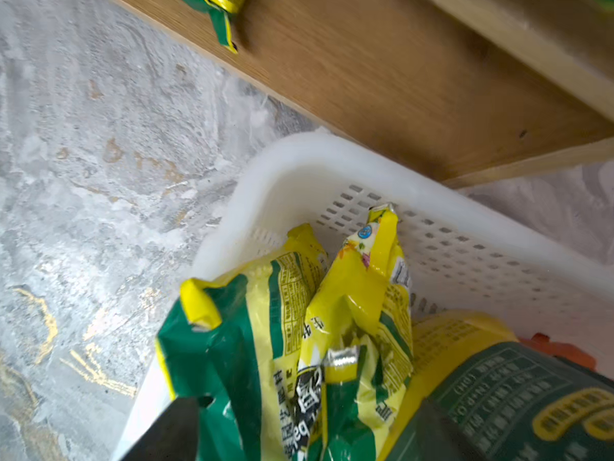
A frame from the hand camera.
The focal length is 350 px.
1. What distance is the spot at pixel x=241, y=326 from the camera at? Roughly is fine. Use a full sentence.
The spot at pixel x=241, y=326 sits 16 centimetres from the camera.
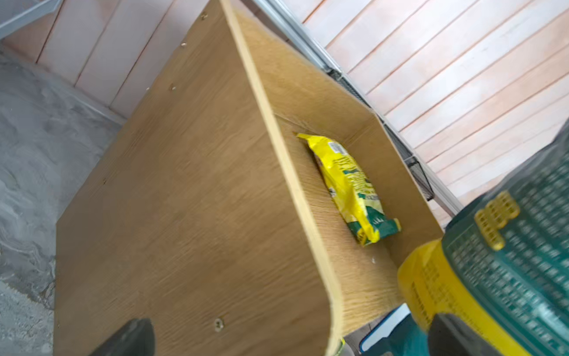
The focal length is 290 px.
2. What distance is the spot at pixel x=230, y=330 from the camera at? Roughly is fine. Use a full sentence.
The spot at pixel x=230, y=330 sits 19 centimetres from the camera.
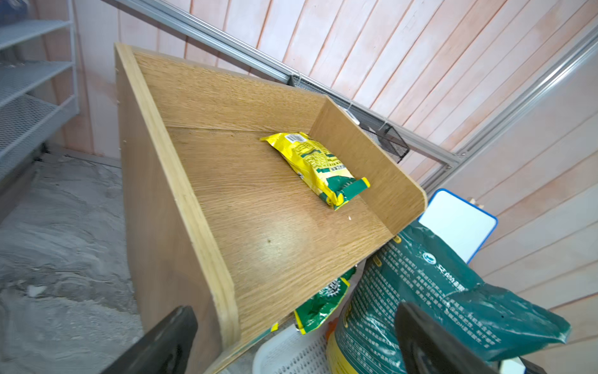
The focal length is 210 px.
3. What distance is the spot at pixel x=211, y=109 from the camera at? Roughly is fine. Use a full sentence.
The spot at pixel x=211, y=109 sits 28 centimetres from the camera.
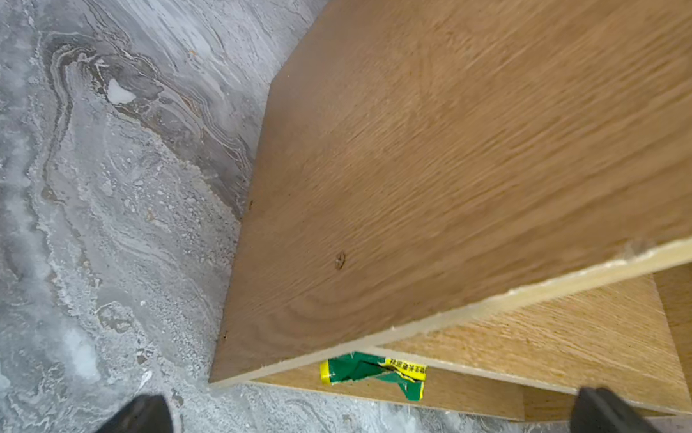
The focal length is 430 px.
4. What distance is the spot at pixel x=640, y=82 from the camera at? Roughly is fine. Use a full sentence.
The spot at pixel x=640, y=82 sits 10 centimetres from the camera.
